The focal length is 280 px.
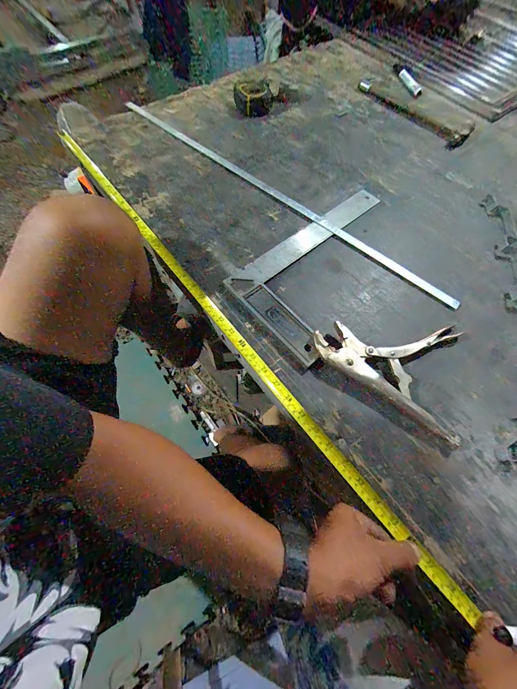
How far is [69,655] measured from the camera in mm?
240

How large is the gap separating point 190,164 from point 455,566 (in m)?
0.737

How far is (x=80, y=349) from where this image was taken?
1.985ft

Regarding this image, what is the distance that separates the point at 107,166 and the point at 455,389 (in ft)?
2.372

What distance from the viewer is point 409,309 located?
0.431m

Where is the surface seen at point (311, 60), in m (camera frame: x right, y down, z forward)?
(0.135, -0.723, 0.706)

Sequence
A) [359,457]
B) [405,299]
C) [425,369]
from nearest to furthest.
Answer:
[359,457] < [425,369] < [405,299]

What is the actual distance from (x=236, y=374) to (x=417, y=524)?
834 mm

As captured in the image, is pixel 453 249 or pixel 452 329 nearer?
pixel 452 329

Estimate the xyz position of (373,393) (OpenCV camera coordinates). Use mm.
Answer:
(148, 64, 358)

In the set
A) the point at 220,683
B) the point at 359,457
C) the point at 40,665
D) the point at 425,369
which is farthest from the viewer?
the point at 220,683

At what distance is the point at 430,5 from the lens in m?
0.717

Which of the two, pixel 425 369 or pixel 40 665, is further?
pixel 425 369

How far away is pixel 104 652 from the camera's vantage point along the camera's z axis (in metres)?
0.800

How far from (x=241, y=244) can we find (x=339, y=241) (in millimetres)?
169

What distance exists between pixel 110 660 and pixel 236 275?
1.138 metres

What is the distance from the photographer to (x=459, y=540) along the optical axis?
1.007 ft

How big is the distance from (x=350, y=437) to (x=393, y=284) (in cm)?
25.6

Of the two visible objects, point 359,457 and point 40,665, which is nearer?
point 40,665

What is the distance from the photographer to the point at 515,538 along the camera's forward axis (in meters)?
0.309

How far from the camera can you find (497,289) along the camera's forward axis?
0.445 meters

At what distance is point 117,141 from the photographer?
0.553m

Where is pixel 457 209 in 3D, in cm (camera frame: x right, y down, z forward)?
(36.3, -24.6, 50.6)
